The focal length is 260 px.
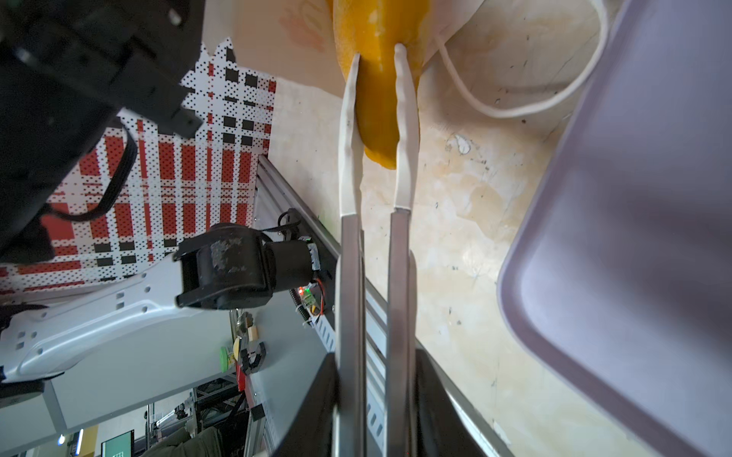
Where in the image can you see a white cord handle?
(555, 99)

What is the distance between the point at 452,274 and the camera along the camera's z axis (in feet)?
0.653

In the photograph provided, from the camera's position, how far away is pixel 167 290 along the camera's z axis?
265 millimetres

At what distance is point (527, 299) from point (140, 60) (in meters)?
0.219

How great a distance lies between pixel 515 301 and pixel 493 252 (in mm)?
31

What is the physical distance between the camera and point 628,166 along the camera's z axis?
0.392 ft

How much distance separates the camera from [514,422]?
0.550 feet

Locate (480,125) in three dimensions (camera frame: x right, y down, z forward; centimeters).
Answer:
(7.6, -6.3, 17.7)

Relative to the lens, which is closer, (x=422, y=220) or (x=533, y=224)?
(x=533, y=224)

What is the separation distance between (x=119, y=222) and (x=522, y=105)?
2.165 feet

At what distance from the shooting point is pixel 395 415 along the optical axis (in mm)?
65

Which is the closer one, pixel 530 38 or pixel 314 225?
pixel 530 38

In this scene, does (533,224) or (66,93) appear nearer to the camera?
(66,93)

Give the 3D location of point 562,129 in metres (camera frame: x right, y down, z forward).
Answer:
(0.105, -0.048, 0.140)

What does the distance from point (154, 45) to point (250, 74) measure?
0.439 m

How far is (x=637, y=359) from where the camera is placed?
4.74 inches

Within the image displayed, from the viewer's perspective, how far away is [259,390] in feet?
2.086

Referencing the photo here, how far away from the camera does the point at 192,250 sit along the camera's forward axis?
0.893 feet
